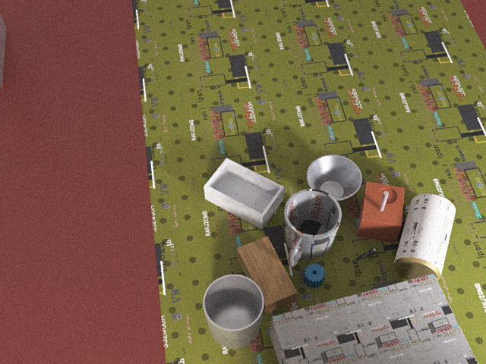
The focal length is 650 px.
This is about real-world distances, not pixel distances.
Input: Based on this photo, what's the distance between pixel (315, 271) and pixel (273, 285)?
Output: 7 centimeters
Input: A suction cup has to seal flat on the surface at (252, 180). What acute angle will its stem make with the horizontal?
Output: 1 deg
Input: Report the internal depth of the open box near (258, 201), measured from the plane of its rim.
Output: 3 centimeters
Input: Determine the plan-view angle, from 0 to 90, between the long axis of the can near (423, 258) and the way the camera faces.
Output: 21 deg
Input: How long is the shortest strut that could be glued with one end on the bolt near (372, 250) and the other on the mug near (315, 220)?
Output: 4 centimeters
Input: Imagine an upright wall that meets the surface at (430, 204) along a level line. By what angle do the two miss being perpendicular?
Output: 13 deg
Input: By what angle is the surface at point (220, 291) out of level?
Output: 87 deg
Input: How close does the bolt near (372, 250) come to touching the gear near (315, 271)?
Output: 5 centimeters
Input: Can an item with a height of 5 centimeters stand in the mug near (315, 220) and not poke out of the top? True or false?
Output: true
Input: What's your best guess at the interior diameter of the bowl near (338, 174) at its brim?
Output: 8 centimeters
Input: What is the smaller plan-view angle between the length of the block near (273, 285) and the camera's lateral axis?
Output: 66 deg
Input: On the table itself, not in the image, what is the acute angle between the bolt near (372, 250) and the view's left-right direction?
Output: 31 deg
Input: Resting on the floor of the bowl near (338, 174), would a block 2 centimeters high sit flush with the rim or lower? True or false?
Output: true
